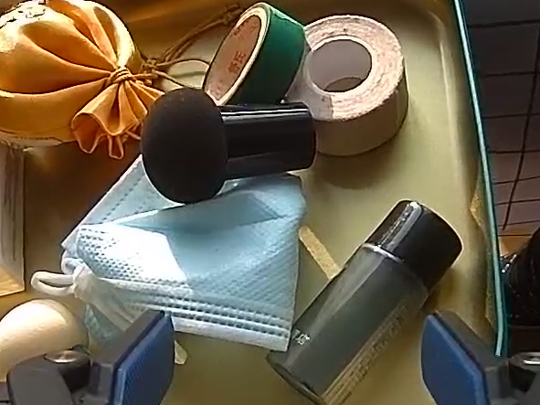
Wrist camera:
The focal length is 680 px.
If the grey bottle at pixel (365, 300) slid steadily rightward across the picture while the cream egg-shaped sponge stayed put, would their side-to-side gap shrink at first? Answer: no
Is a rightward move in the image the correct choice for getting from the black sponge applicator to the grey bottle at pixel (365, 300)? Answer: yes
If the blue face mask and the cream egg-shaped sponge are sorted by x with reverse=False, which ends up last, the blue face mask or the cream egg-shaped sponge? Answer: the blue face mask
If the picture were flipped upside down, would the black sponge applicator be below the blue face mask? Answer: yes
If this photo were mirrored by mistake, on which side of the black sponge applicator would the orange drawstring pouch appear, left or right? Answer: right
